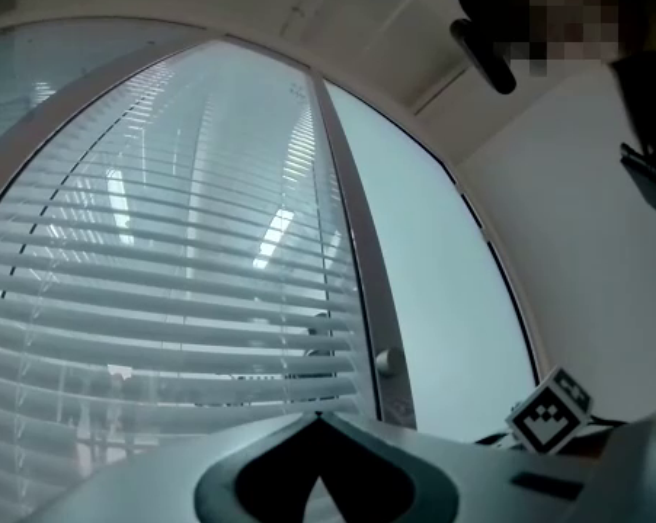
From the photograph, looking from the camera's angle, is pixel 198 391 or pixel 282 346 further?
pixel 282 346

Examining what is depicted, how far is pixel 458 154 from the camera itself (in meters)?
1.659

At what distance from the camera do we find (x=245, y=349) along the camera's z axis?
159mm

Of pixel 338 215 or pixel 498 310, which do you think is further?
pixel 498 310

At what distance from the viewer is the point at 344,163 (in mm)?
407

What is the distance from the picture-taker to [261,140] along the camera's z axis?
0.334 metres

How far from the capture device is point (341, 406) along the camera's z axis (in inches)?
6.75

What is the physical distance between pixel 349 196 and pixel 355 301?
0.181 metres

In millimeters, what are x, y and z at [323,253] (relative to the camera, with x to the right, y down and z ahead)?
(-5, -10, 263)

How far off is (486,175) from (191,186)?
1710 mm

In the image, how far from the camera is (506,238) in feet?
3.655

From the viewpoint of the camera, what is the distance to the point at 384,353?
0.649 feet

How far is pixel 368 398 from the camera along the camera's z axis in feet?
0.607

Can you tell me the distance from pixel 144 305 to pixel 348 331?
186 mm

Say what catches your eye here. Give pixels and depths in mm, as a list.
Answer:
- slatted blinds (147, 297): 136 mm

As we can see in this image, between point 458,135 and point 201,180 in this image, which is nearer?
point 201,180

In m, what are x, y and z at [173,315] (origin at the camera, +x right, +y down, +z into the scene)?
(-0.117, 0.037, 0.141)

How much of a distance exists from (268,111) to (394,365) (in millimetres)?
494
